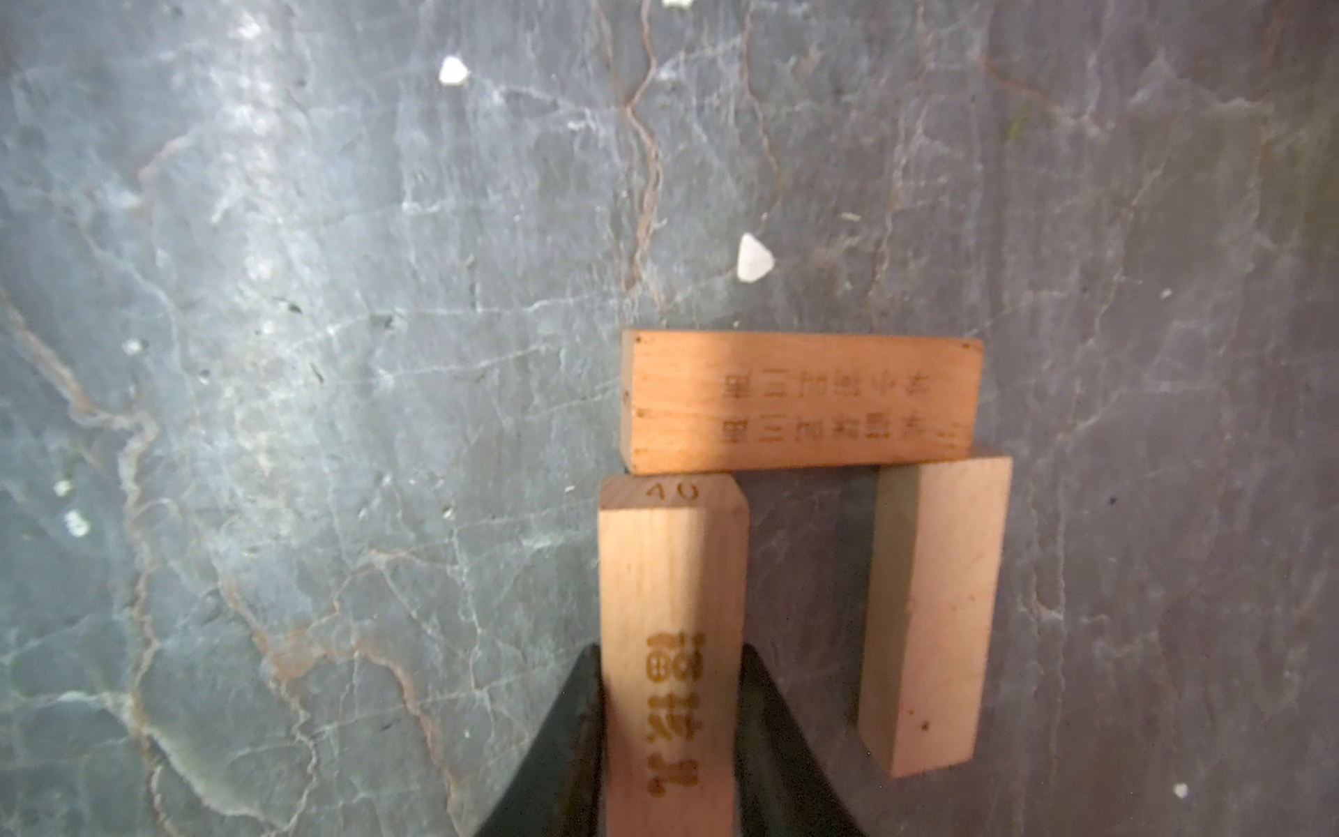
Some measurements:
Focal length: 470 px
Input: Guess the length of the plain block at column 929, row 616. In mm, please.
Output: About 74 millimeters
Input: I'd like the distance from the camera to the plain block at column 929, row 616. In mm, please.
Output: About 110 millimeters
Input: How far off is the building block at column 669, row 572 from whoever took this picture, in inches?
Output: About 3.0 inches
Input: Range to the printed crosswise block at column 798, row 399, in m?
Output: About 0.093 meters
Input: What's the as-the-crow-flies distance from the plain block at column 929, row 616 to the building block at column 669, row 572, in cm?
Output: About 7.2 centimeters
